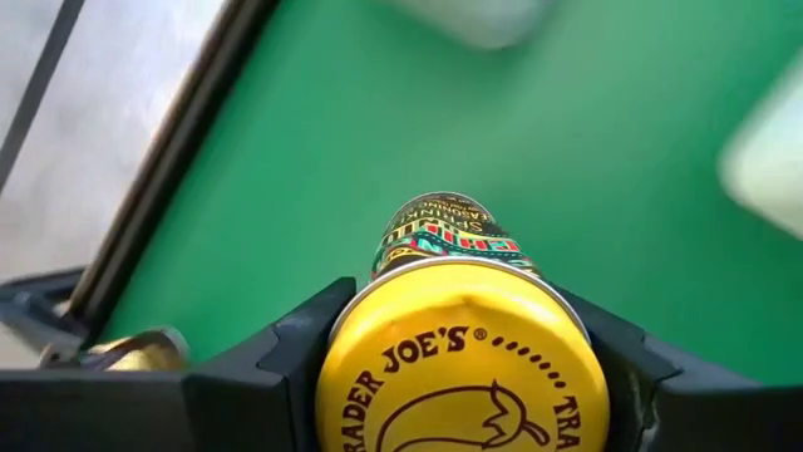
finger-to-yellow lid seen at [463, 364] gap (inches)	2
